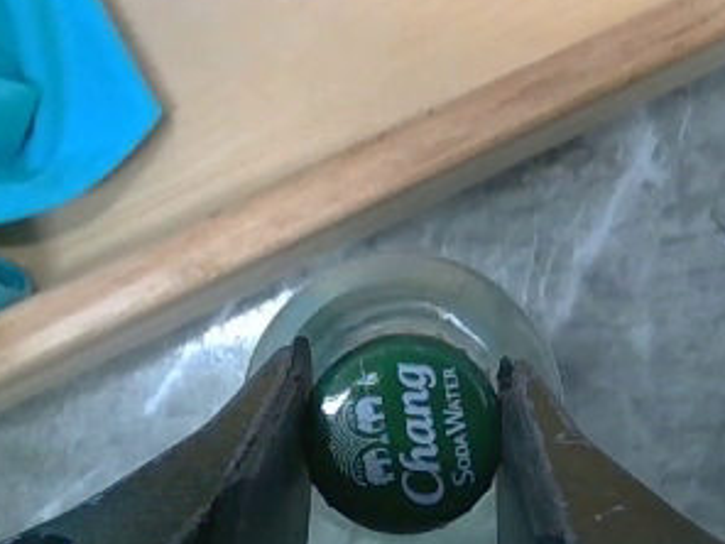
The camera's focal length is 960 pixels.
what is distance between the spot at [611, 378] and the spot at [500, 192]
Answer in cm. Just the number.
6.9
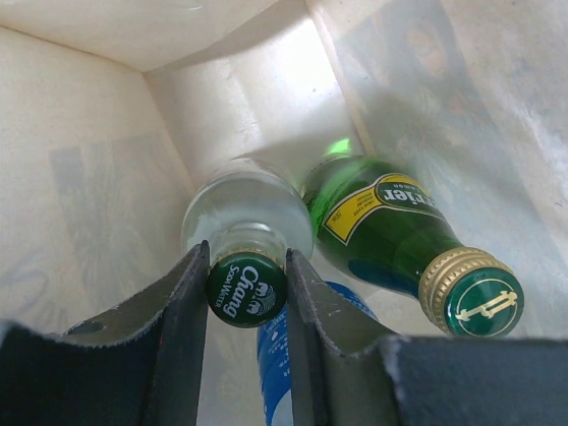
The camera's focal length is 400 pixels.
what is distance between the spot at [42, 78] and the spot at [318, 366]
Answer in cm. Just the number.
13.1
